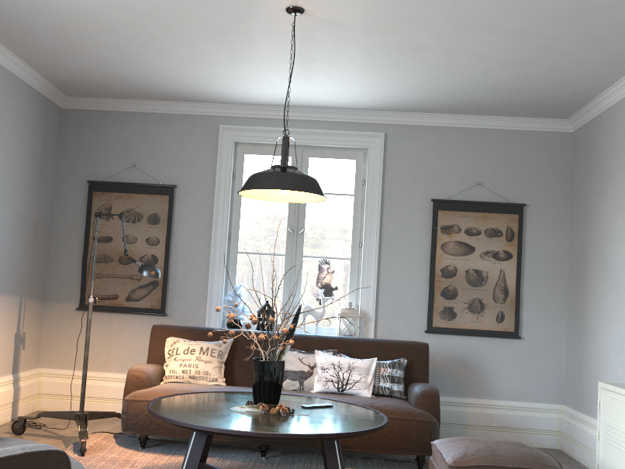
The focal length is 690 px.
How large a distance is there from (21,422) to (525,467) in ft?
11.4

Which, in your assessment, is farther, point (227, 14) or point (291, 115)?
point (291, 115)

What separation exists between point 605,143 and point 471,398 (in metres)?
2.29

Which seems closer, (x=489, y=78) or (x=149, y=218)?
(x=489, y=78)

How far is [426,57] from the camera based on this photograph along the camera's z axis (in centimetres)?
460

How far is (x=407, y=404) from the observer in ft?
15.4

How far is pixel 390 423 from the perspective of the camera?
4.46 meters

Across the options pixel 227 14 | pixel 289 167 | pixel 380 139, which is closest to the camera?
pixel 289 167

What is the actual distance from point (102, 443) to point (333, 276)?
2.34m

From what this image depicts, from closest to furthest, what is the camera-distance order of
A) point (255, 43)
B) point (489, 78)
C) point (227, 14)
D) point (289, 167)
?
point (289, 167) < point (227, 14) < point (255, 43) < point (489, 78)

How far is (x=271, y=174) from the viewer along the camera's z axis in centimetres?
367

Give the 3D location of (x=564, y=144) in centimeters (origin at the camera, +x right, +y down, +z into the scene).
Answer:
(215, -77, 595)

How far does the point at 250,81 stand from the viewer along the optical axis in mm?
5290

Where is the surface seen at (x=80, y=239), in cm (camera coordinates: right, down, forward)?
(-204, 4, 596)

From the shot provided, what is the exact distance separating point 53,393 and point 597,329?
174 inches

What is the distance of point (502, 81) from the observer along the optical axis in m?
5.00

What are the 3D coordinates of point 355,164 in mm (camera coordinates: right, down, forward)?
(374, -608, 6017)

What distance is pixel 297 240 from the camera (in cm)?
596

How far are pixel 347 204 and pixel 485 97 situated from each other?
144 cm

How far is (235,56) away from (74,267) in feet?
8.13

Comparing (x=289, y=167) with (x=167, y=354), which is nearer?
(x=289, y=167)

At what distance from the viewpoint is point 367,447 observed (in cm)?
444

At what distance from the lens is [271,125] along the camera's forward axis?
19.7 ft
